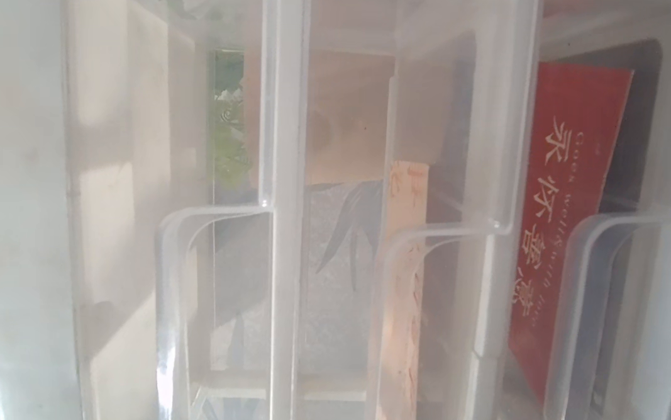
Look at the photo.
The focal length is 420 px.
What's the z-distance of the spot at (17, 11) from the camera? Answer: roughly 118 millimetres
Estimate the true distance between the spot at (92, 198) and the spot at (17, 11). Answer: roughly 53 millimetres
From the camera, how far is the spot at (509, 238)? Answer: roughly 127 millimetres
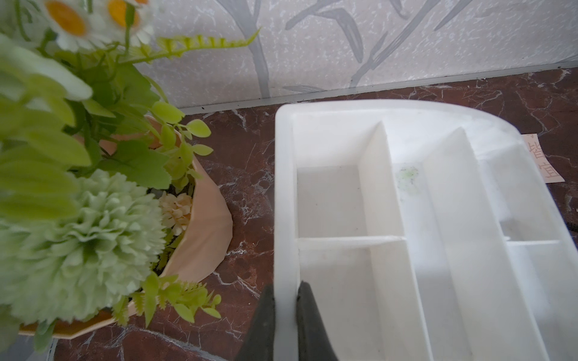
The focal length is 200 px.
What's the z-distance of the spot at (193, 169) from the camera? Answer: roughly 183 millimetres
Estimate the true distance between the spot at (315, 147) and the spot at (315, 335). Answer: roughly 115 millimetres
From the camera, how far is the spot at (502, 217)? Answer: roughly 145 millimetres
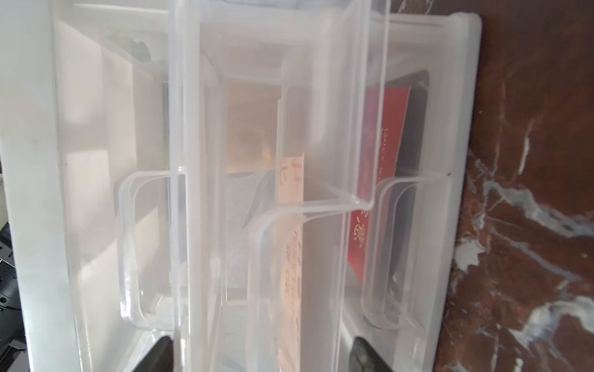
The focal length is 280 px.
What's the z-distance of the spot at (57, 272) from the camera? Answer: roughly 125 millimetres
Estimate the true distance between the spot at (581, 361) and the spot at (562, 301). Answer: roughly 17 millimetres
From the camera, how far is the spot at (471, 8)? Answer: roughly 156 millimetres
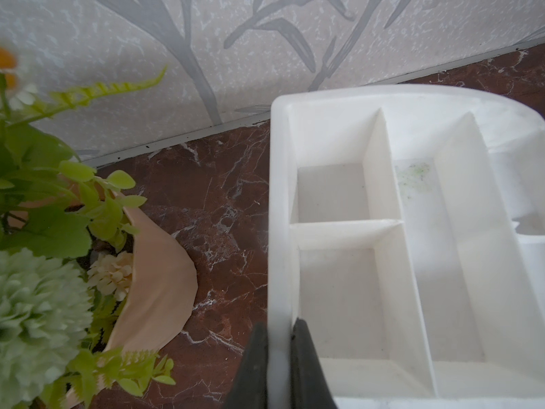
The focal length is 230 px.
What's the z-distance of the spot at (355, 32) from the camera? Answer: roughly 388 millimetres
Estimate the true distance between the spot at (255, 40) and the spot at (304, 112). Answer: roughly 291 millimetres
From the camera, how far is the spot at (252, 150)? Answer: roughly 435 millimetres
